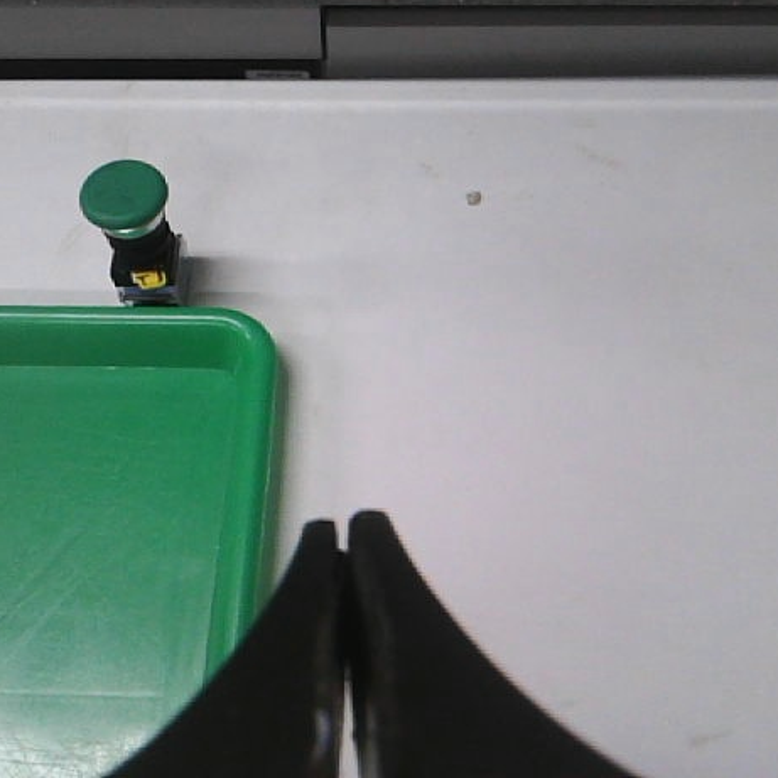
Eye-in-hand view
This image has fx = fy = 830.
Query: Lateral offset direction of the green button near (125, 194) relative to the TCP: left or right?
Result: left
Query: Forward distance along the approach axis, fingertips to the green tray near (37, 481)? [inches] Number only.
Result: 9.1
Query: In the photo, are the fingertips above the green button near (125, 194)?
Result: no
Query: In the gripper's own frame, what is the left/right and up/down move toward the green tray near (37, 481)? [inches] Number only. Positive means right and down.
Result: [-5.5, 4.5]
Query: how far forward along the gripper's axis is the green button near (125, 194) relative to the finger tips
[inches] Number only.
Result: 10.4
